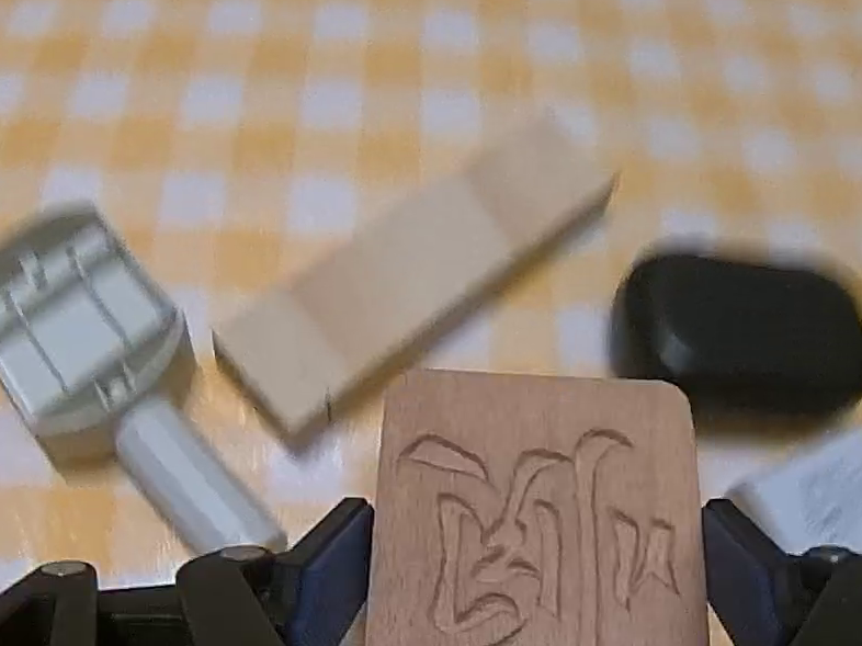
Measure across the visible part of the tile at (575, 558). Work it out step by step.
Actual span ≈ 5.1 cm
Opposite edges: (373, 554), (703, 561)
Span in the image = √((703 − 373)² + (561 − 554)²) = 330 px
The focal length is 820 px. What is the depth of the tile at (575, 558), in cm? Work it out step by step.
Distance from the camera = focal length × actual span ÷ span in the image = 820 × 5.1 ÷ 330 = 12.7 cm
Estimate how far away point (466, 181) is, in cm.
23.5
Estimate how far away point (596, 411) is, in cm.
13.6
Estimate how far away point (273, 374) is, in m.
0.194
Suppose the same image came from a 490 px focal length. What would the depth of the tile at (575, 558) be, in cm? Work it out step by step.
Distance from the camera = focal length × actual span ÷ span in the image = 490 × 5.1 ÷ 330 = 7.6 cm
